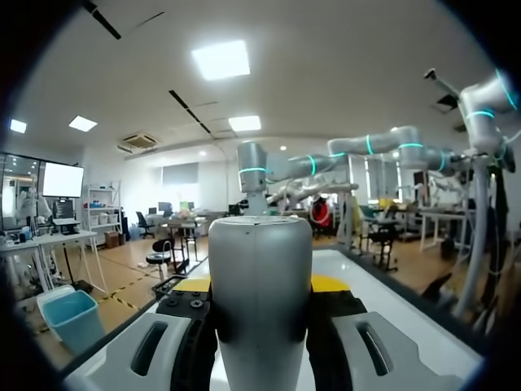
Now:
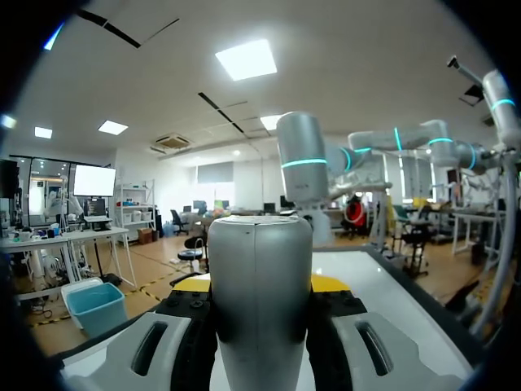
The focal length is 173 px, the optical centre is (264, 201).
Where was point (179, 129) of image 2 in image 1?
[147, 128]
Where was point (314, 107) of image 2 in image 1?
[284, 111]
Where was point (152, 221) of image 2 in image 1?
[118, 223]
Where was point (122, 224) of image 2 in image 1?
[89, 227]
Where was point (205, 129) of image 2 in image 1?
[173, 129]
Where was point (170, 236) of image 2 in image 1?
[136, 239]
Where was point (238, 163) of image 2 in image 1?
[204, 164]
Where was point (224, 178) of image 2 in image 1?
[189, 179]
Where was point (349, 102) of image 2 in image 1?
[319, 106]
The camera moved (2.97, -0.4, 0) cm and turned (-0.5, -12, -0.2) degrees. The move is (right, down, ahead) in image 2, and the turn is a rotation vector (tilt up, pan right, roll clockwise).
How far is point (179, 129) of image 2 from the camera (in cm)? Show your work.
Match in image 1: (147, 128)
Lens distortion: too large to triangulate
Estimated depth ~ 315.7 cm
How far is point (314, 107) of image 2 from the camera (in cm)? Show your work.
Match in image 1: (284, 111)
Lens distortion: too large to triangulate
Estimated depth ~ 262.3 cm
